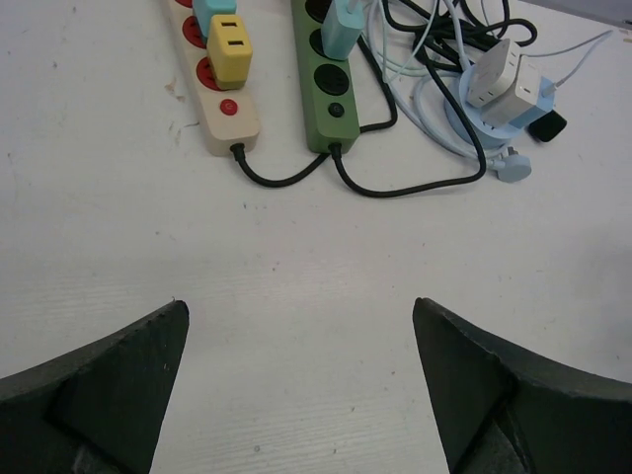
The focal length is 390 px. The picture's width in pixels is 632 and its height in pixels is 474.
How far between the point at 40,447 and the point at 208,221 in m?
0.274

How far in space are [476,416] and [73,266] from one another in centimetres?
30.0

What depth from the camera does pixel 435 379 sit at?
0.121 meters

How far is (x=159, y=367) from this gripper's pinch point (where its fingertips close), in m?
0.054

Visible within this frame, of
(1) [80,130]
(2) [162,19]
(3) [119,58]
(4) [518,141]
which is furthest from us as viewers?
(4) [518,141]

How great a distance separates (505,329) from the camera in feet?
1.341

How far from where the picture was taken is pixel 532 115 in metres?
0.430

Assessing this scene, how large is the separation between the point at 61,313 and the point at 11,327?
3.0 cm

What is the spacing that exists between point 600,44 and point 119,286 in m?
0.791

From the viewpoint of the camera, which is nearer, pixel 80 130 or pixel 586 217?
pixel 80 130

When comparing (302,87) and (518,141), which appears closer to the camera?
(302,87)

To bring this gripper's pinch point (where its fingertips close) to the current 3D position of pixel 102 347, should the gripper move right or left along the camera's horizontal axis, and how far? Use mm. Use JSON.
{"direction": "left", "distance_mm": 48}

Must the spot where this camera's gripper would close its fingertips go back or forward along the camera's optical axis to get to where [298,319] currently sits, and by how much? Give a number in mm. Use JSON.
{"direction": "forward", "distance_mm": 188}

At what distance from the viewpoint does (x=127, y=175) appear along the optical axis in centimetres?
32.0

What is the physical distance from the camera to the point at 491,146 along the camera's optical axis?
46.5 cm

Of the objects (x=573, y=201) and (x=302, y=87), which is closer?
(x=302, y=87)

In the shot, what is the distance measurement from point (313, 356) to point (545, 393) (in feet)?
0.924

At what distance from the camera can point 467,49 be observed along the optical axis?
513mm

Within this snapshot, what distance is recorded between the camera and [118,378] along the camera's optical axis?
95mm

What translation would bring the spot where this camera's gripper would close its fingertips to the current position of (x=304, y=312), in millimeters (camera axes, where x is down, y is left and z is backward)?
(39, 8, -192)

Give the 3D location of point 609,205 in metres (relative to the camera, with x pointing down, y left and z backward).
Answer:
(-0.047, -0.397, -0.526)

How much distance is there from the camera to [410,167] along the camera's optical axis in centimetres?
42.4

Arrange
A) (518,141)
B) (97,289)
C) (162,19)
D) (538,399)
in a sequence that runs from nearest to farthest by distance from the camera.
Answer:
(538,399), (97,289), (162,19), (518,141)

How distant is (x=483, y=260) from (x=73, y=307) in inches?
15.35

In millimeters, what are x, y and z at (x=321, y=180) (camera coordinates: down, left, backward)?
(-59, 1, -382)

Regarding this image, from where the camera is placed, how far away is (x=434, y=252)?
15.94 inches

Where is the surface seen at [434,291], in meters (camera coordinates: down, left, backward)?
(0.053, -0.115, -0.392)
